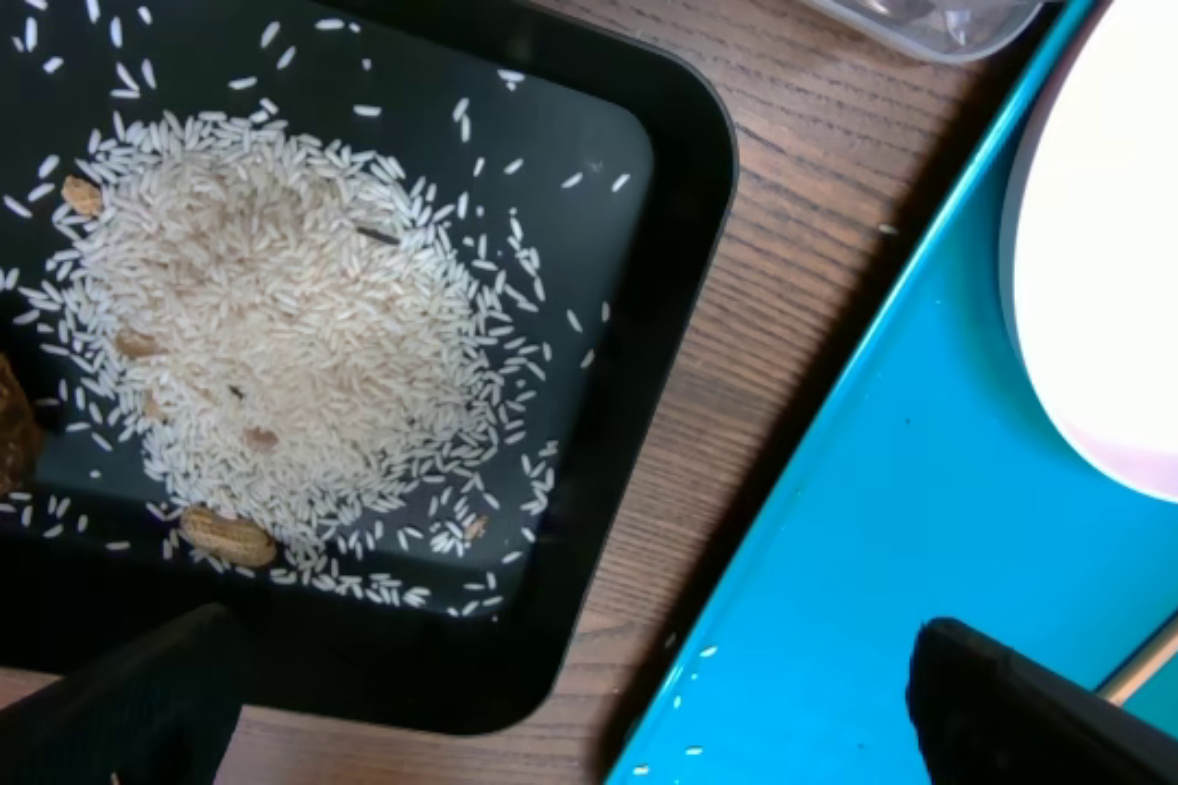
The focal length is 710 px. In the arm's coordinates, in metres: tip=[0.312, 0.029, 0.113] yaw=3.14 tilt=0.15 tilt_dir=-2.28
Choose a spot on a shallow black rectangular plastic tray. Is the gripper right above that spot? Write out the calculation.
Shallow black rectangular plastic tray: at (14, 598)
Going straight down, the gripper lands at: (537, 377)
Error right in the image ≈ -0.151 m
Error up in the image ≈ -0.058 m
Image right, in the arm's axes = (cos(yaw), sin(yaw)) = (cos(3.14), sin(3.14)) = (-1.000, 0.002)
Image up, in the arm's axes = (-sin(yaw), cos(yaw)) = (-0.002, -1.000)
Move = error right * image right + error up * image up = -0.151 * (-1.000, 0.002) + (-0.058) * (-0.002, -1.000) = (0.151, 0.058) m
New position = tip + move = (0.312, 0.029) + (0.151, 0.058) = (0.463, 0.087) m
Distance to move = sqrt(0.151^2 + 0.058^2) = 0.162 m
Lined up (within 0.02 m)? 0.162 >= 0.02, so no
